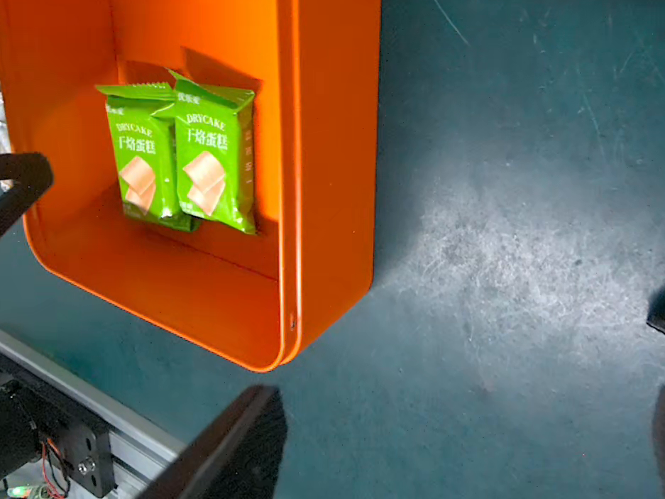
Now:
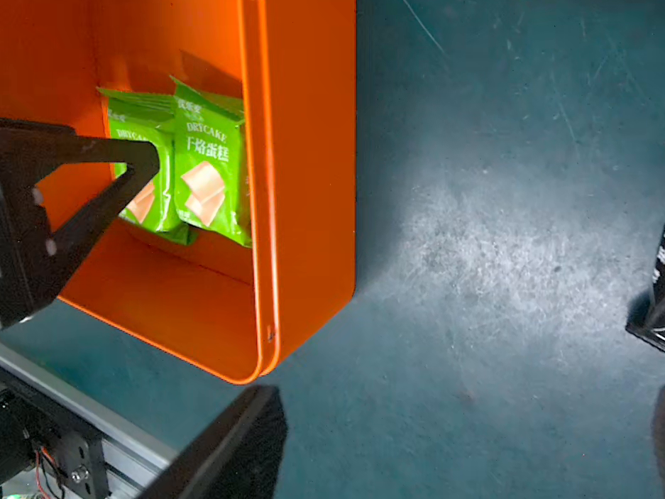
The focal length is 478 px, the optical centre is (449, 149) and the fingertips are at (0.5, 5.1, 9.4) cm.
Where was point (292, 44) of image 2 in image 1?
[322, 34]
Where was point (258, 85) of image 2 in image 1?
[289, 74]
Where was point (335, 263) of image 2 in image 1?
[354, 253]
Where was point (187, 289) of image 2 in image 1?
[201, 278]
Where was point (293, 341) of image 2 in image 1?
[313, 330]
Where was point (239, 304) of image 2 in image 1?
[254, 293]
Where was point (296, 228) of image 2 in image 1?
[319, 216]
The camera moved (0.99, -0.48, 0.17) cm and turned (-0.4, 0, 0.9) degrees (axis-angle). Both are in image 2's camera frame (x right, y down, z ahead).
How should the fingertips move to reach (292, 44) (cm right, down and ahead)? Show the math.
In image 1: (322, 34)
Lens distortion: small
With the camera's turn undone = (322, 34) rotated by (0.4, 0, -0.9) degrees = (320, 32)
Disparity in x = 320 − 292 = 28 px
Pixels from centre = 320 − 449 = -129 px
Depth = (focal length × move right − pixels from centre × move ahead) ÷ disparity = (478 × 0.99 − (-129) × 0.17) ÷ 28 = (473.22 − (-21.93)) ÷ 28 = 495.15 ÷ 28 = 17.7 cm
Right of the camera ≈ -5.8 cm
Down from the camera ≈ -3.6 cm
Offset = (right, down, depth) − fingertips = (-5.8, -3.6, 17.7) − (0.5, 5.1, 9.4) = (-6.3, -8.7, 8.3) cm
Is that point where the fingertips would close? no
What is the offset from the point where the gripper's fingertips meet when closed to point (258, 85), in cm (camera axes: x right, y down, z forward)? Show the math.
In image 1: (289, 74)
Lens distortion: small
With the camera's turn undone = (289, 74) rotated by (0.4, 0, -0.9) degrees = (288, 73)
Disparity in x = 288 − 258 = 30 px
Pixels from centre = 288 − 449 = -161 px
Depth = (focal length × move right − pixels from centre × move ahead) ÷ disparity = (478 × 0.99 − (-161) × 0.17) ÷ 30 = (473.22 − (-27.37)) ÷ 30 = 500.59 ÷ 30 = 16.7 cm
Right of the camera = (x − centre x) × depth ÷ focal length = (258 − 449) × 16.7 ÷ 478 = -6.7 cm
Down from the camera = (y − centre y) × depth ÷ focal length = (85 − 149) × 16.7 ÷ 478 = -2.2 cm
Offset = (right, down, depth) − fingertips = (-6.7, -2.2, 16.7) − (0.5, 5.1, 9.4) = (-7.2, -7.3, 7.3) cm
Is that point where the fingertips would close? no
